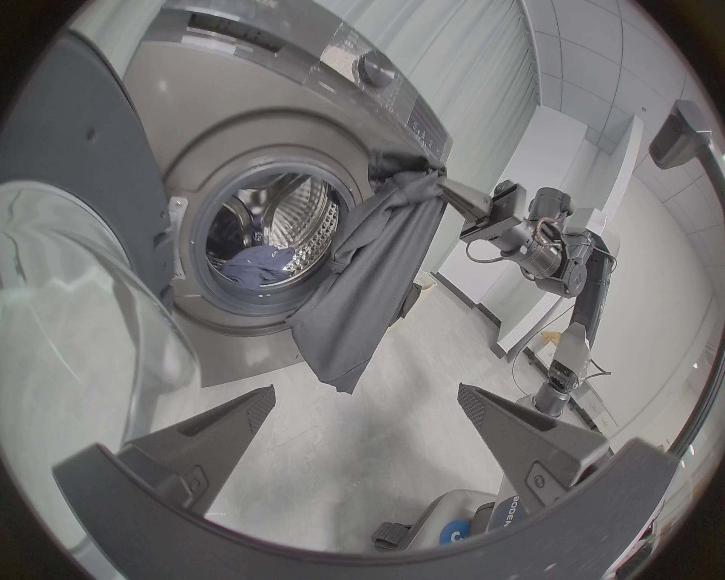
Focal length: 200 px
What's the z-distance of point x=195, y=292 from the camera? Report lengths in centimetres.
approx. 27.8 cm
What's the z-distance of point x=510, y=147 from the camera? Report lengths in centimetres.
approx. 145.4 cm
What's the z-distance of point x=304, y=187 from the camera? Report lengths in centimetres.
approx. 56.1 cm
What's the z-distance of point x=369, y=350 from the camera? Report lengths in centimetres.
approx. 30.0 cm
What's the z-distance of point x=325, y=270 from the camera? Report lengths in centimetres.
approx. 49.5 cm
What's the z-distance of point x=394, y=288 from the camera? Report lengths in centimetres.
approx. 25.7 cm
